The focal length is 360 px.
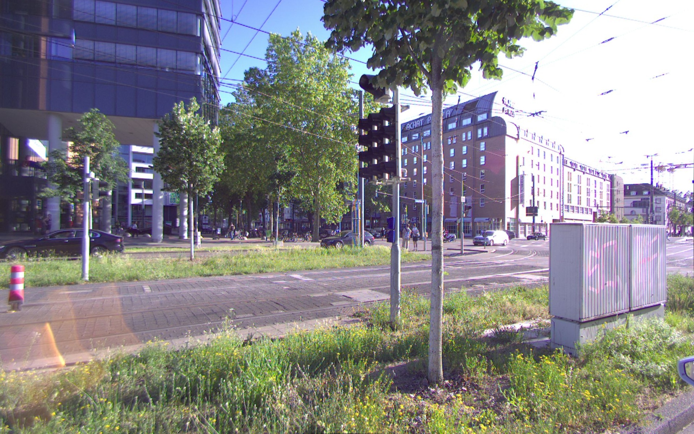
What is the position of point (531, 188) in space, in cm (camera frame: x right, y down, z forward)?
(3462, -568, 6767)

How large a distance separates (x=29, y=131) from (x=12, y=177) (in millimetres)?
8574

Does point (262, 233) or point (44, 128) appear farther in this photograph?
point (262, 233)

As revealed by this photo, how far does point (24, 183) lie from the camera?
29.0 m

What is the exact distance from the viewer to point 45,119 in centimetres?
3052

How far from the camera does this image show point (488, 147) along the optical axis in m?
71.4

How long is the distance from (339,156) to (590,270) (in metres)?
34.4

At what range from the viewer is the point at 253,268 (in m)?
12.5

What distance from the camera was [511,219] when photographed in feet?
234

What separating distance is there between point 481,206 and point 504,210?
4.86m

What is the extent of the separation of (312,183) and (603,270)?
1405 inches

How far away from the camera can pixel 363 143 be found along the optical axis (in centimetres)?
610

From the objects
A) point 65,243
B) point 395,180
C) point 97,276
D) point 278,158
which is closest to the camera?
point 395,180

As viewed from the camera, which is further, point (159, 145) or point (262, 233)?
point (262, 233)

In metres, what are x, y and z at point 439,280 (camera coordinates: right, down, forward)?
(2.71, 1.74, 10.67)

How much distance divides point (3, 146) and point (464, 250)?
44.0m

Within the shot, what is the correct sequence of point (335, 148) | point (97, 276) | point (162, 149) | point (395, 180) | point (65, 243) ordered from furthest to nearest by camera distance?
point (335, 148)
point (65, 243)
point (162, 149)
point (97, 276)
point (395, 180)

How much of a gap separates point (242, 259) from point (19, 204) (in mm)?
34778

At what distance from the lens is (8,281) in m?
6.56

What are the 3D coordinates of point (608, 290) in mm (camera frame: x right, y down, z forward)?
(3194, 838, 4383)

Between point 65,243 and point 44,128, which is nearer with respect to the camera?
point 65,243

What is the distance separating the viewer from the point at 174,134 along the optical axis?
543 inches

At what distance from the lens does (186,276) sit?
10.7m
